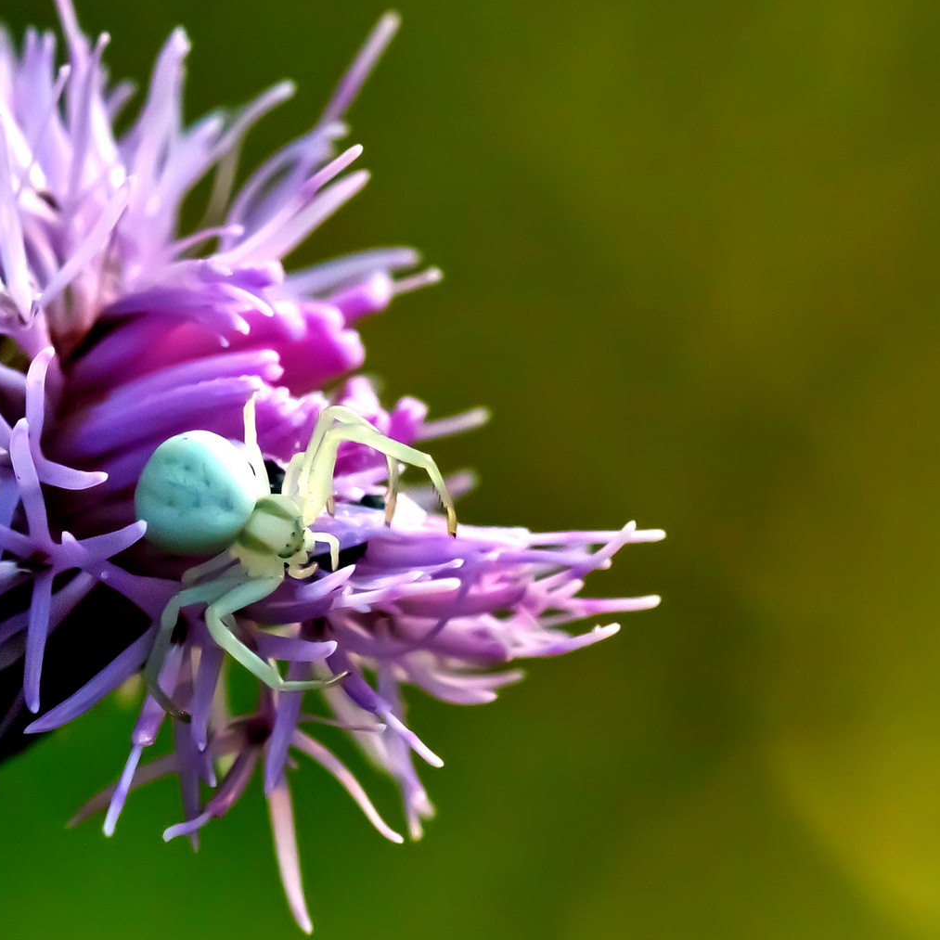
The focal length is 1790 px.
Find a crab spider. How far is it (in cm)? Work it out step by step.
Position in the image: (251, 524)
Endpoints: (146, 663), (366, 420)
Size in pixels = √((366 - 146)² + (663 - 420)²) = 328 px
Actual size ≈ 1.2 cm
Depth = focal length × actual size / size in pixels = 1790 × 1.2 / 328 = 6.5 cm
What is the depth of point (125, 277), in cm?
7.5
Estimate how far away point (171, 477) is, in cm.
6.5
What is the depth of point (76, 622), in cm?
6.8
